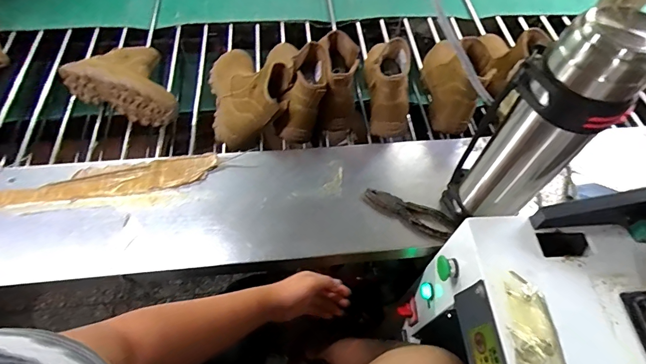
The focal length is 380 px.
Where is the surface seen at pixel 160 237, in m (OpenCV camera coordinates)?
(-0.290, 0.100, 0.687)

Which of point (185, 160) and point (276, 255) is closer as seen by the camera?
point (276, 255)

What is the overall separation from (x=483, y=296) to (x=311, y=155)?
42.7 centimetres

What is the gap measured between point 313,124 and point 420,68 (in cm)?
37.7

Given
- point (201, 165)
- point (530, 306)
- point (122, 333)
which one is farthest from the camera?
point (201, 165)

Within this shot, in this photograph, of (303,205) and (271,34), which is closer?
(303,205)

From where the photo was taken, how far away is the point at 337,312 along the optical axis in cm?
66.3

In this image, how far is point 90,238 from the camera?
0.680 meters

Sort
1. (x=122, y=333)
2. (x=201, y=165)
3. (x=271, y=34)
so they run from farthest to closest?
(x=271, y=34), (x=201, y=165), (x=122, y=333)

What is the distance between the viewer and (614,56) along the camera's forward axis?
1.373 feet

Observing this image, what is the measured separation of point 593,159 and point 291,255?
0.765 metres

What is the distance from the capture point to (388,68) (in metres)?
0.879

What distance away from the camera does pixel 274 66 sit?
0.812m

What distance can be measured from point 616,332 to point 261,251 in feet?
1.742

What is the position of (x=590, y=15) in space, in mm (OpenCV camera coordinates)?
(294, -183, 422)

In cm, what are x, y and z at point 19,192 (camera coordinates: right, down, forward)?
(-56.0, 1.9, 70.9)

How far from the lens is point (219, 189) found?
748 mm

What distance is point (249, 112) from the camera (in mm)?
798

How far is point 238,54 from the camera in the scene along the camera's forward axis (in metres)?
0.936

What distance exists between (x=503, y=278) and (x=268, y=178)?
1.489 ft

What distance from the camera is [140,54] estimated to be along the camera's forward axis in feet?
2.890

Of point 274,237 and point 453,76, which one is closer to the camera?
point 274,237

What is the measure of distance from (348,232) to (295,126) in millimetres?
260
